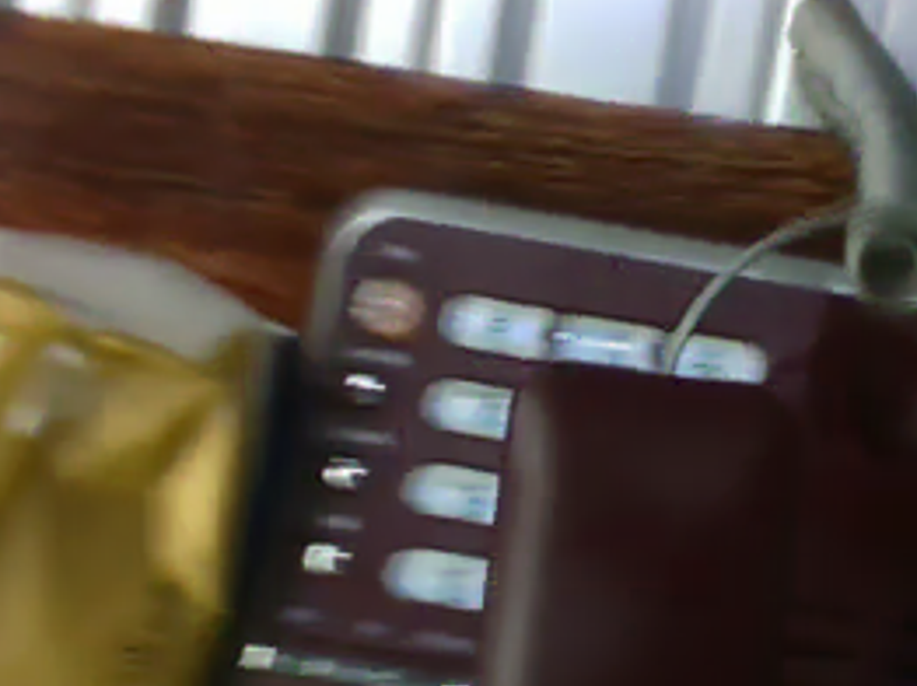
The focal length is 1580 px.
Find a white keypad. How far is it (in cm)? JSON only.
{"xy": [488, 327], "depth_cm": 33.9}
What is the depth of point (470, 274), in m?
0.340
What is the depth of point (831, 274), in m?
0.343
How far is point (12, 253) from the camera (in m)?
0.305
